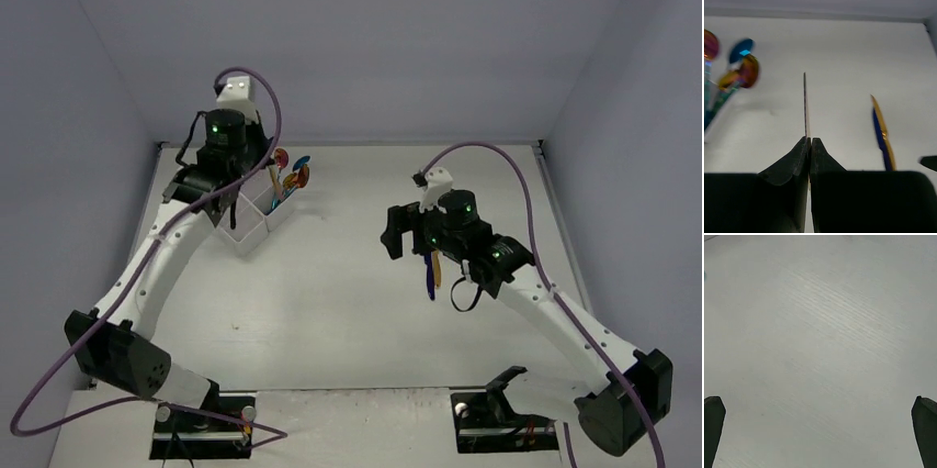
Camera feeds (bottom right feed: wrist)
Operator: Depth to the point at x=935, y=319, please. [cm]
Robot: 35 cm
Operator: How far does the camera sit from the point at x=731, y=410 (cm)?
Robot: 38 cm
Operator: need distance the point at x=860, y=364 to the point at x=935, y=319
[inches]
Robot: 4 in
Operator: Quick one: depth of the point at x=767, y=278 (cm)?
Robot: 41 cm
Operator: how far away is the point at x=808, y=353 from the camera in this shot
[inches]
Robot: 15 in
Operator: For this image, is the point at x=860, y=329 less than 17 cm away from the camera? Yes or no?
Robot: no
